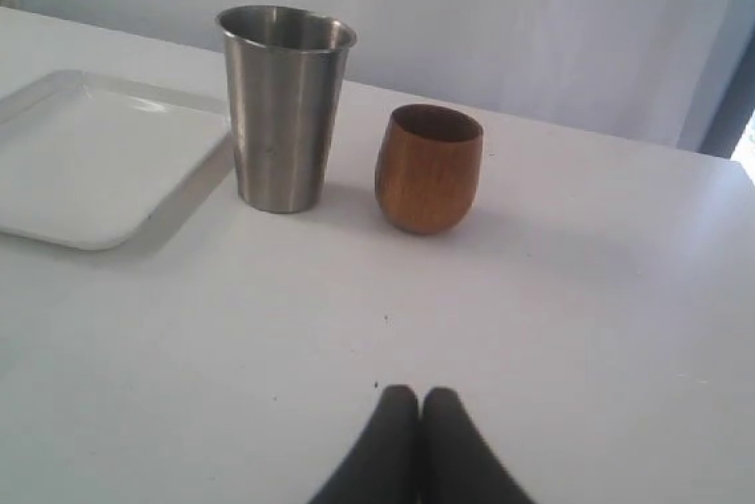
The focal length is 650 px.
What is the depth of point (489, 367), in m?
0.384
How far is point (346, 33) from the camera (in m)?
0.449
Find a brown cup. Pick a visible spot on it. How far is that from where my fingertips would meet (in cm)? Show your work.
Where the fingertips would meet: pixel (421, 462), depth: about 12.0 cm
Brown cup: pixel (431, 154), depth: about 44.5 cm
Ahead = object depth - fingertip depth = 44.5 - 12.0 = 32.5 cm
Right of the fingertips: about 1.1 cm
Down from the fingertips: about -11.8 cm
Distance = sqrt(ahead^2 + right^2 + down^2) = sqrt(32.5^2 + 1.1^2 + (-11.8)^2) = 34.6 cm
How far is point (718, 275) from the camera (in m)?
0.516
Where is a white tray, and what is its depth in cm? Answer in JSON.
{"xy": [88, 148], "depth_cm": 52.0}
